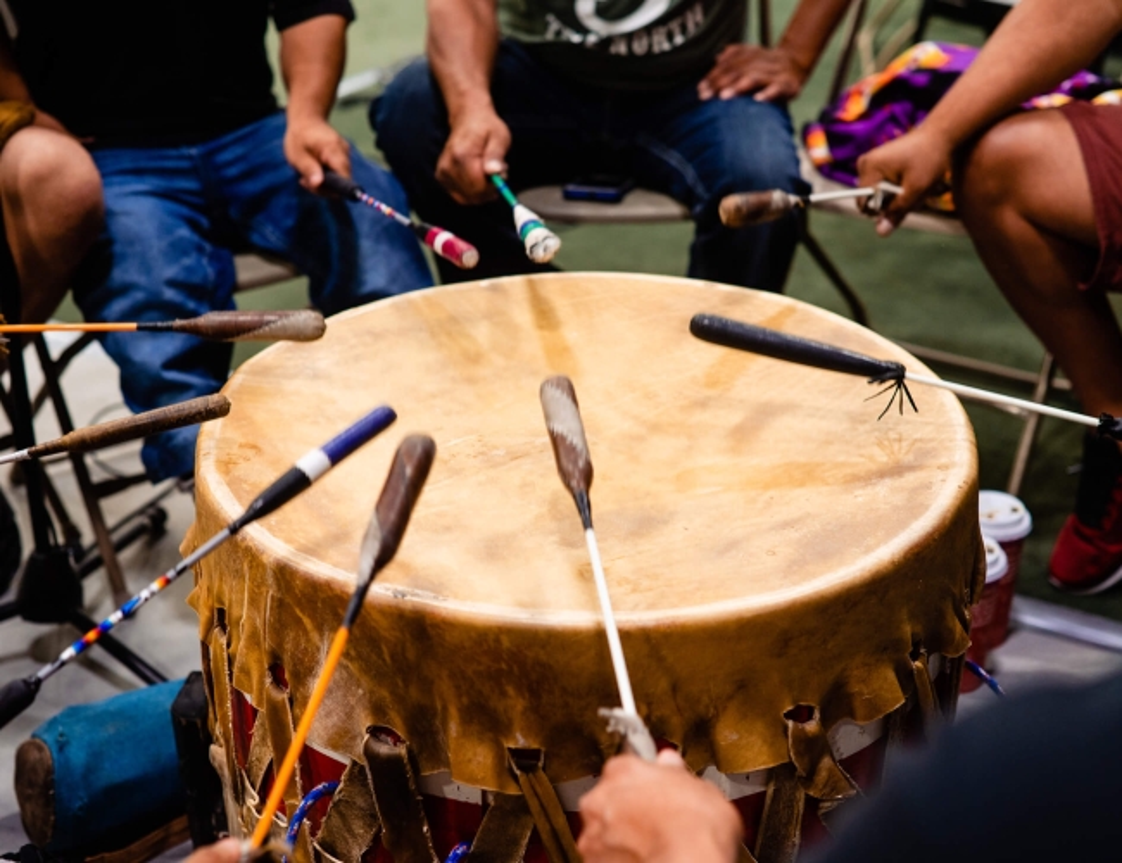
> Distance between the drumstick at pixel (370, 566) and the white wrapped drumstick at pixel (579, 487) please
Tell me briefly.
Roughly 0.17 m.
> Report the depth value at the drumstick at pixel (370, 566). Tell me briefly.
Close to 1.23 m.
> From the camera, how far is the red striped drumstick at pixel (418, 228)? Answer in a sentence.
I'd say 1.95 m.
